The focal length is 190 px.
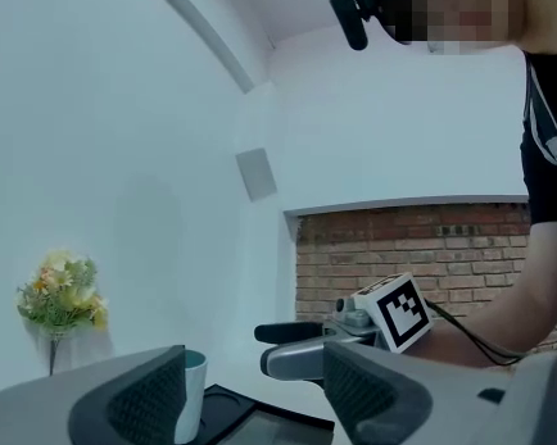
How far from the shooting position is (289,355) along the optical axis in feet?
0.450

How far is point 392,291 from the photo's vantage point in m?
0.173

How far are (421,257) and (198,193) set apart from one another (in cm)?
96.3

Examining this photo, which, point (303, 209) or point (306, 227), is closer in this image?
point (303, 209)

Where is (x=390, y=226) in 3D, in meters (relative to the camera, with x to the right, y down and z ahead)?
(0.532, 0.006, 0.869)

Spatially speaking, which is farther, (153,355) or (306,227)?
(306,227)

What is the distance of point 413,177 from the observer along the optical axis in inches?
30.01

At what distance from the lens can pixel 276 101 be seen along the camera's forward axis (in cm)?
105.1

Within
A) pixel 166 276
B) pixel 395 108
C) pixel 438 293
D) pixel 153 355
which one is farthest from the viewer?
pixel 395 108

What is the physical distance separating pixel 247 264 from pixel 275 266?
0.135 meters

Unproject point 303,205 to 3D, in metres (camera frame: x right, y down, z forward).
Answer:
(0.116, -0.078, 0.906)

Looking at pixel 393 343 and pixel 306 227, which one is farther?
pixel 306 227

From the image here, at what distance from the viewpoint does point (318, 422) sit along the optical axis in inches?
8.37

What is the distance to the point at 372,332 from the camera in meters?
0.158

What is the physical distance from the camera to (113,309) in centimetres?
31.1

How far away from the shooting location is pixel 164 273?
465 mm

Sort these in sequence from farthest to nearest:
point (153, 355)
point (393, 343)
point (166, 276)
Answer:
point (166, 276)
point (393, 343)
point (153, 355)

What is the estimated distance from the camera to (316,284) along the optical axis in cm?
91.0

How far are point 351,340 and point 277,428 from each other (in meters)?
0.233

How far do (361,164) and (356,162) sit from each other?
0.027 meters

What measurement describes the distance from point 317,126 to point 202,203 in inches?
29.47

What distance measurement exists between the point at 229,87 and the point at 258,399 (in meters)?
1.247

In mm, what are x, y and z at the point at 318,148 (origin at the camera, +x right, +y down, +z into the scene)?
(205, -377, 969)
